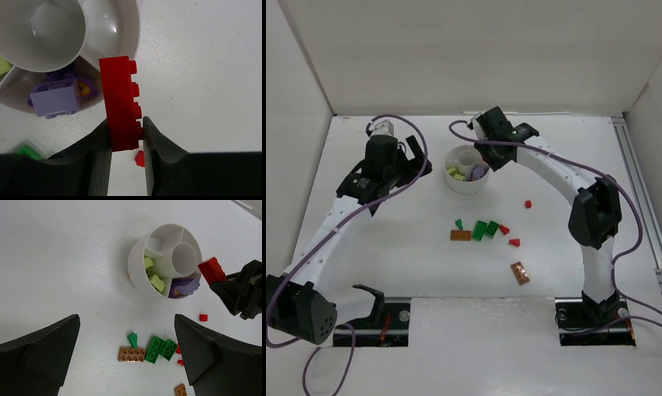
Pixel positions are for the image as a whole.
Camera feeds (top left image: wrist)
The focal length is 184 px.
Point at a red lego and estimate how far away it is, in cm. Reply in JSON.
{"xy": [120, 102], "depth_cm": 12.0}
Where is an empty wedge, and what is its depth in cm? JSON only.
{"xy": [107, 29], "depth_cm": 23.3}
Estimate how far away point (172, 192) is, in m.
0.046
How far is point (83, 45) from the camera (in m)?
0.124
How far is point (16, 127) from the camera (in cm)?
24.8
